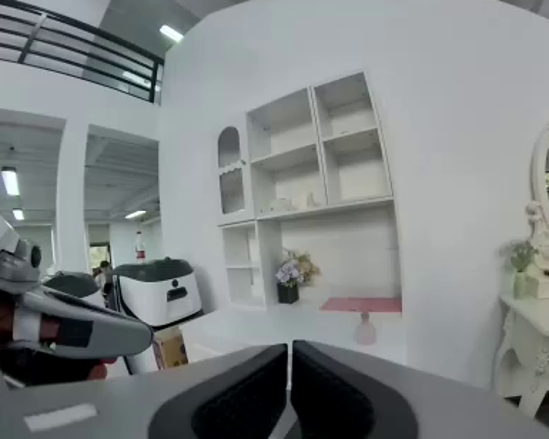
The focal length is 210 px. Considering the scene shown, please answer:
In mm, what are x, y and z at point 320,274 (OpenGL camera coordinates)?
(259, -313, -1179)

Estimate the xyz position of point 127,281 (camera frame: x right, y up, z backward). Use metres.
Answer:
(-0.929, -0.370, -1.192)

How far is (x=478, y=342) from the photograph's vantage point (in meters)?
0.702

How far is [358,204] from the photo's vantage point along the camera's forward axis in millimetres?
867

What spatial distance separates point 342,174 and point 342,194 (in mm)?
109

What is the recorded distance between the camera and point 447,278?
0.824 m

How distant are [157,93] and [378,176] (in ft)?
8.429

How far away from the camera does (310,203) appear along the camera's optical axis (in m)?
1.054

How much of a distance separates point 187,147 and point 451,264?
81.73 inches

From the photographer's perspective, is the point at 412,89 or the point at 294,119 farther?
the point at 294,119

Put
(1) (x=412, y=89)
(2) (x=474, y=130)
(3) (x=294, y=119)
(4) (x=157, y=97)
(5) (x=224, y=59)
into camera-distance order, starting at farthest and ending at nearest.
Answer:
(4) (x=157, y=97) → (5) (x=224, y=59) → (3) (x=294, y=119) → (1) (x=412, y=89) → (2) (x=474, y=130)

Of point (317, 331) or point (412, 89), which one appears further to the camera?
point (412, 89)

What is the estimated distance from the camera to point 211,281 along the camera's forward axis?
65.08 inches

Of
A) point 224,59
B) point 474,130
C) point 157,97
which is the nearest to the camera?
point 474,130

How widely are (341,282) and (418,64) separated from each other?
127.8cm

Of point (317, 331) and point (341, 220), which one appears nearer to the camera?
point (317, 331)

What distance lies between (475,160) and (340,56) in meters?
0.962

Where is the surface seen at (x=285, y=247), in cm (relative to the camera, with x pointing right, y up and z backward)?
(6.9, -16.9, -130.2)

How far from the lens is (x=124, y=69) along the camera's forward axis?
1899mm

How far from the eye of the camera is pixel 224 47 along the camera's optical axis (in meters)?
1.641

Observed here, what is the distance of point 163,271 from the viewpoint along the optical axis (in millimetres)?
1299

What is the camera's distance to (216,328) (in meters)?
0.901

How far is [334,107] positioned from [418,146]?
0.502 meters
